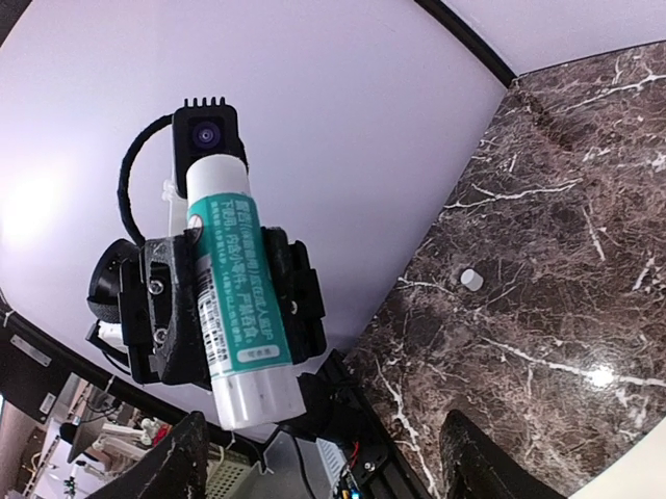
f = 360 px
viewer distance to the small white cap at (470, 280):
0.45 meters
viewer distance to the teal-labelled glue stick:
0.08 meters
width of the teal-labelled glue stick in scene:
0.02 meters
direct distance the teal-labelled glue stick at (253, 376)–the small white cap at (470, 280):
0.43 meters
